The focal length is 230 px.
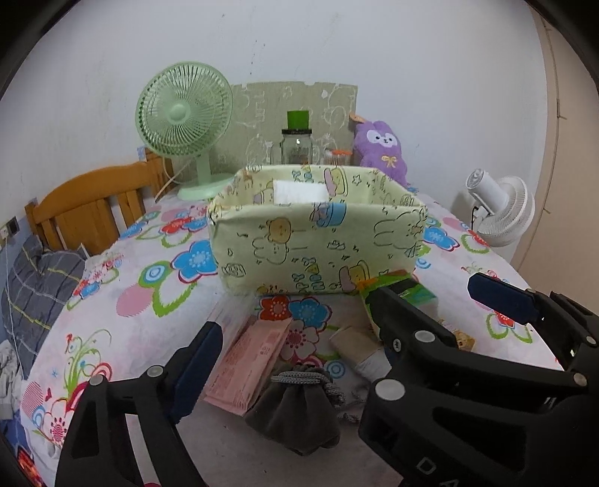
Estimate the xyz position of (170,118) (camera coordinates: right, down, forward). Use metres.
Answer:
(-0.257, -0.280, 0.329)

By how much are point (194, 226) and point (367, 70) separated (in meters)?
0.636

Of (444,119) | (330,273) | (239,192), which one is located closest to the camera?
(330,273)

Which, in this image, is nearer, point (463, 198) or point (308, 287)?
point (308, 287)

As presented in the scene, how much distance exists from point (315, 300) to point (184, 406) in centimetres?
17.7

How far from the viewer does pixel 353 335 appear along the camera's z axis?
0.182m

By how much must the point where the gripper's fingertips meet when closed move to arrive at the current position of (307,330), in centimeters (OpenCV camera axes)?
(0.5, 2.6, 7.0)

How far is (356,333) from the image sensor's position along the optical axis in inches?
7.20

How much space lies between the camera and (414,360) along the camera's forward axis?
62mm

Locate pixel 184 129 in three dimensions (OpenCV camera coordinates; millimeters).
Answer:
(-232, -262, 358)

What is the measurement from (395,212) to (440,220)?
0.300 metres

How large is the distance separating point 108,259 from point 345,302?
0.381 m

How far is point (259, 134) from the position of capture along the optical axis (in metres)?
0.580

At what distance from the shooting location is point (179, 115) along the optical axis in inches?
13.05

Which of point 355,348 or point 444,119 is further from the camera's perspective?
point 444,119

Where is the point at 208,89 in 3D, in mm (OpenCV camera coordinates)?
(-181, -333, 325)

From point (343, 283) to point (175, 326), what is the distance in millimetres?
175

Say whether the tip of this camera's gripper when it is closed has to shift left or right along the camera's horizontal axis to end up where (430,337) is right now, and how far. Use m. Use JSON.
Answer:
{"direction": "right", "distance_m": 0.043}

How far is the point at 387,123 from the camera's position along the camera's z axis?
582 mm

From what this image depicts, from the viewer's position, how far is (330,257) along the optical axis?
0.210m

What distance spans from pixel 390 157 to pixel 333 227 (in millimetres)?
457

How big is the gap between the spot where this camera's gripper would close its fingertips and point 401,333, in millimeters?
65

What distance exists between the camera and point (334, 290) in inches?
9.14

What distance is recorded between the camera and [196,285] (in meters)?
0.247

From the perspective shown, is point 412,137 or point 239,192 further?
point 412,137

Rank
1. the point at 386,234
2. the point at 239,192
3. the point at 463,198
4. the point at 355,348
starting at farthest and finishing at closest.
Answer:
the point at 463,198 → the point at 239,192 → the point at 386,234 → the point at 355,348

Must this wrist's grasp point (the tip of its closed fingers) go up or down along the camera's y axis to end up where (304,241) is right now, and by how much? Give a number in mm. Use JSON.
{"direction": "up", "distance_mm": 52}
